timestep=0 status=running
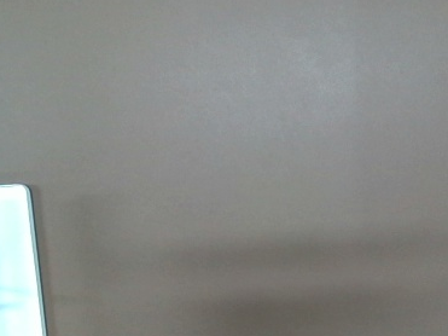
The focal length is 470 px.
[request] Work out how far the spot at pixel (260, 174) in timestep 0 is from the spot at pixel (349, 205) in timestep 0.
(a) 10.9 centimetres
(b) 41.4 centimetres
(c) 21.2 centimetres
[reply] (a) 10.9 centimetres
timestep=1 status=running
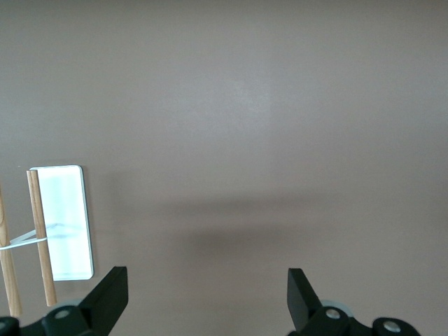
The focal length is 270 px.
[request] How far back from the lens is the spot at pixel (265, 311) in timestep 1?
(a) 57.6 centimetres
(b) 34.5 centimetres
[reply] (a) 57.6 centimetres
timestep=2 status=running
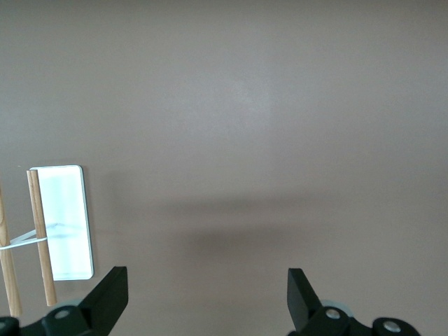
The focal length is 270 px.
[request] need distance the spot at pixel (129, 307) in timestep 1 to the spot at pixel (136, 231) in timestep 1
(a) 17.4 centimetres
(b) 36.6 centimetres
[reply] (a) 17.4 centimetres
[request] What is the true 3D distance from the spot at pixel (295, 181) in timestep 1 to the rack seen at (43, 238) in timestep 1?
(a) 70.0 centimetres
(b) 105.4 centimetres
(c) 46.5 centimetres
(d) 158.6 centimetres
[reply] (c) 46.5 centimetres
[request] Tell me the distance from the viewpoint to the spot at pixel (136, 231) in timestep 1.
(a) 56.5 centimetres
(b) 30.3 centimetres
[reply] (a) 56.5 centimetres
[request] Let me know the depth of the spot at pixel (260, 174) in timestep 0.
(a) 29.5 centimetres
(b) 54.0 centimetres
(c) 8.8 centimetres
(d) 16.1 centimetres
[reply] (b) 54.0 centimetres
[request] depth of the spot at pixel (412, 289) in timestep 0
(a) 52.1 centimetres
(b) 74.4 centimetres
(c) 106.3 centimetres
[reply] (a) 52.1 centimetres
